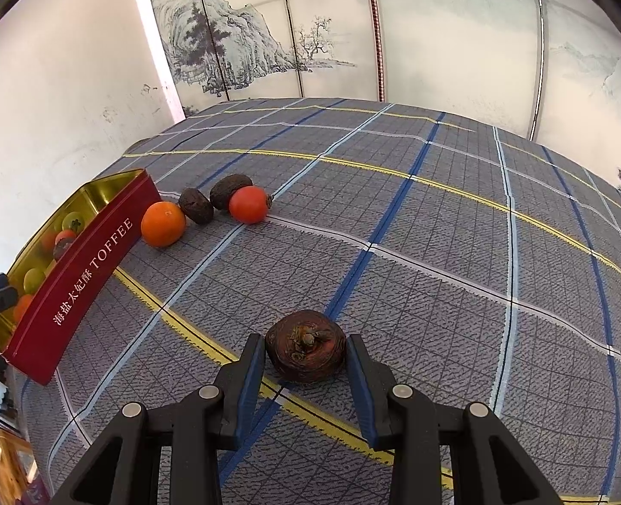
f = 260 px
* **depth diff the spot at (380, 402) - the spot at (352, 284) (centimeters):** -8.3
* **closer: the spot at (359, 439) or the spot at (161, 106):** spot at (359, 439)
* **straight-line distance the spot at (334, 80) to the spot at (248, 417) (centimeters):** 107.4
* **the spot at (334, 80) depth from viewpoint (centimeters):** 86.2
